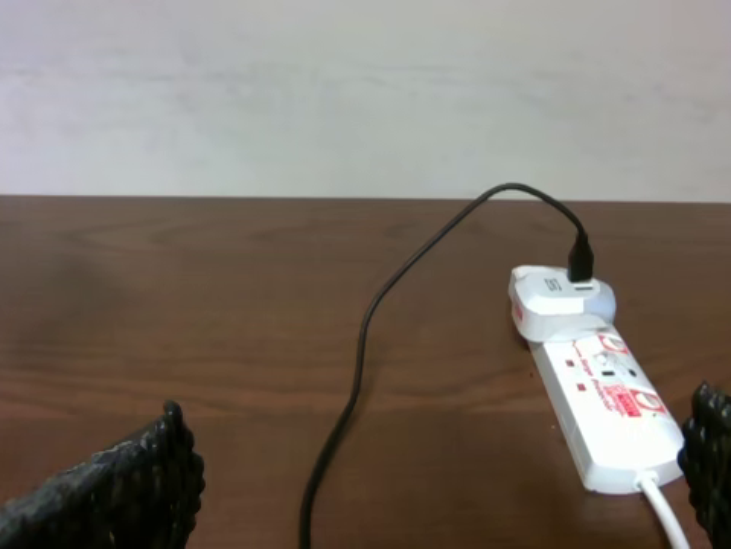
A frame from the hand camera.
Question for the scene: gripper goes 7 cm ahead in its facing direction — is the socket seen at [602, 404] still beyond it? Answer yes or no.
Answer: Yes
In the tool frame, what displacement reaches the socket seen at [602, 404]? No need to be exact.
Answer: Right by 4 in, then down by 5 in, then forward by 6 in
